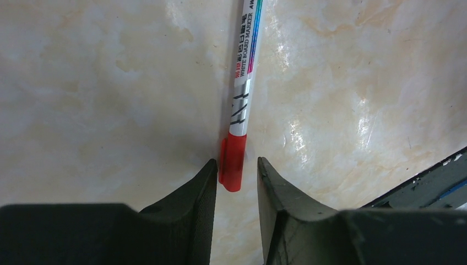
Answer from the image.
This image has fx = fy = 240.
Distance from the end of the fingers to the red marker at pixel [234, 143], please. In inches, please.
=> That's about 0.6 inches.
